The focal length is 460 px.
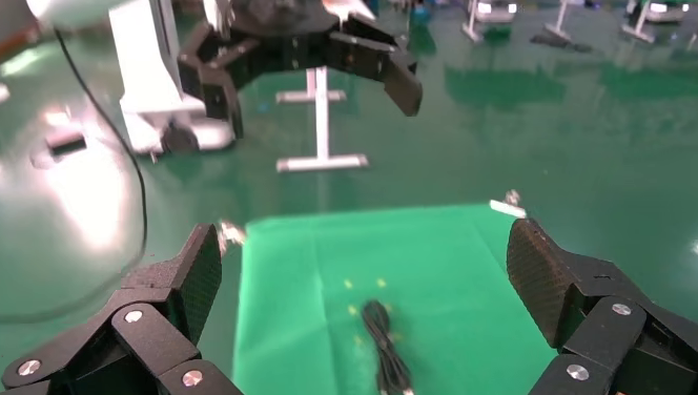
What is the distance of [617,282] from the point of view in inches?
4.50

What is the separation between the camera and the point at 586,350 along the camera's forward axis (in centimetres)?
8.8

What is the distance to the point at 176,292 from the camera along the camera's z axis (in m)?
0.110

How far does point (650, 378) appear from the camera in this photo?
97 mm

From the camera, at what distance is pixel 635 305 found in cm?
10.2

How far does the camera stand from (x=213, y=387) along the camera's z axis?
7.9cm

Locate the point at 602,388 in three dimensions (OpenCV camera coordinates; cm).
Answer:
(4.3, 3.3, 7.8)

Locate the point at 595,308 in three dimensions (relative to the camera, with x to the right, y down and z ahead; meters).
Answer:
(0.054, 0.024, 0.101)

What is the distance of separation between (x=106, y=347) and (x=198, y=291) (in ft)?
0.102

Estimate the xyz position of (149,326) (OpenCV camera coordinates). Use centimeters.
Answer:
(-4.3, 2.7, 9.5)

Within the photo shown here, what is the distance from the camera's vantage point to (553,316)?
0.123m

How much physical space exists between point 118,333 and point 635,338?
0.106 m

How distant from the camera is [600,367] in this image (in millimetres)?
83

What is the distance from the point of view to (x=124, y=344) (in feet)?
0.306
